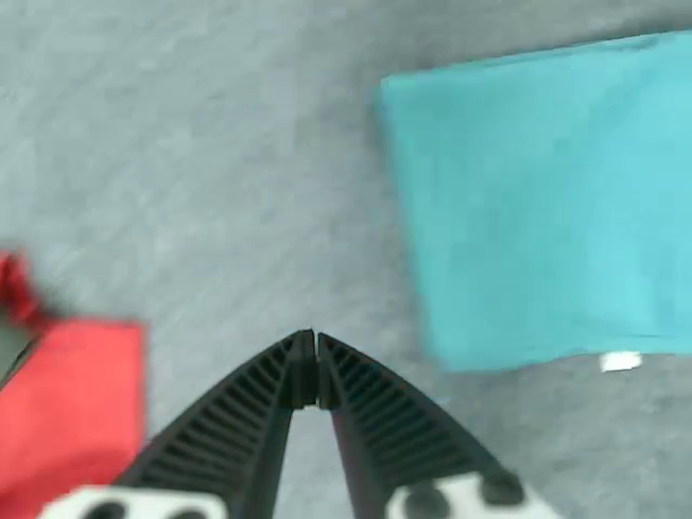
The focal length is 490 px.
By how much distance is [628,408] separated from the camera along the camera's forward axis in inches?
10.09

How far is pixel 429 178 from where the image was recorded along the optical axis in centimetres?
24.9

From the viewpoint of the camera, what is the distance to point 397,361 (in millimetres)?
258

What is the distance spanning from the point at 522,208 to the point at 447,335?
76 millimetres

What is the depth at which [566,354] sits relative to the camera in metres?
0.254

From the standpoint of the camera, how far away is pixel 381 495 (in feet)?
0.254

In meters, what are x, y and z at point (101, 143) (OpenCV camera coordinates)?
(-0.125, -0.060, 0.253)

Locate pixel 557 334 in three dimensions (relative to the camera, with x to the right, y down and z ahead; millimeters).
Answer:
(111, 38, 254)

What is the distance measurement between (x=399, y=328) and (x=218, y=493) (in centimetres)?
18.5

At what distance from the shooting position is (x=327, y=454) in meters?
0.264

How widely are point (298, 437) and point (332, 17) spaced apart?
0.218 m

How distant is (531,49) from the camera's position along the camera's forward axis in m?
0.242

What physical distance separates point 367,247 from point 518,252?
7.7cm

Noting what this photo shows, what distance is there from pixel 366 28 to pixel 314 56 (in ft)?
0.095

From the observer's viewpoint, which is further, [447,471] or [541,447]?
[541,447]

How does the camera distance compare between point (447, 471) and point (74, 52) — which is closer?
point (447, 471)

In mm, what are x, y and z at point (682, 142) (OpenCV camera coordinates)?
(169, -59, 243)

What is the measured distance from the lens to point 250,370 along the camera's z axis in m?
0.114

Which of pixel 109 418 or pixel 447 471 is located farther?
pixel 109 418

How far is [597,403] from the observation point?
25.7 cm

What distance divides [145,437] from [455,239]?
197 mm
